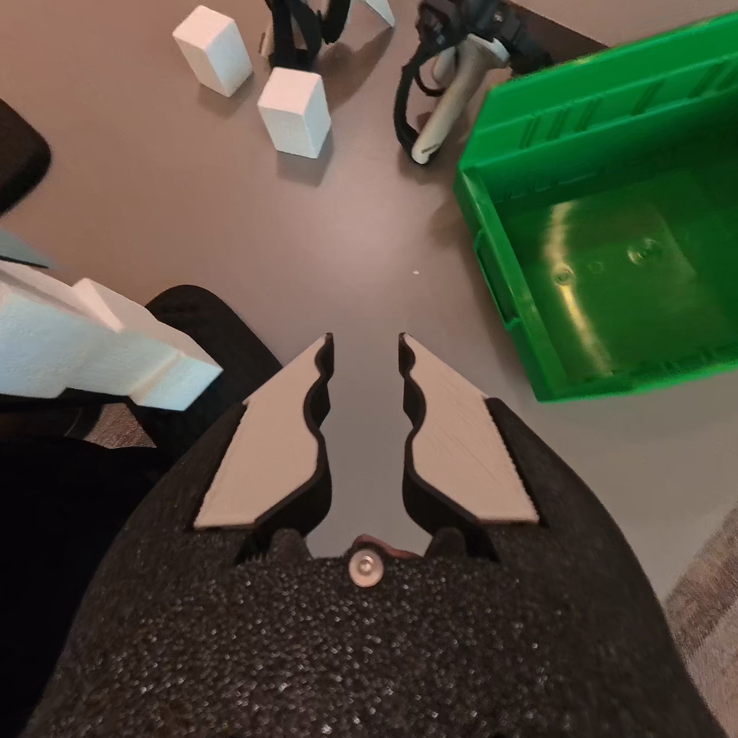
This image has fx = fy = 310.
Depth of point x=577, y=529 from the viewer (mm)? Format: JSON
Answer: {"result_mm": 61}
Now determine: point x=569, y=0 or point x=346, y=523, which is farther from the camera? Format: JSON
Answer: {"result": "point x=569, y=0"}
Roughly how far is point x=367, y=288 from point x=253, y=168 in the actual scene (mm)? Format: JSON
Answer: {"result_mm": 198}
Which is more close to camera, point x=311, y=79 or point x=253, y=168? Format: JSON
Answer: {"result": "point x=311, y=79"}
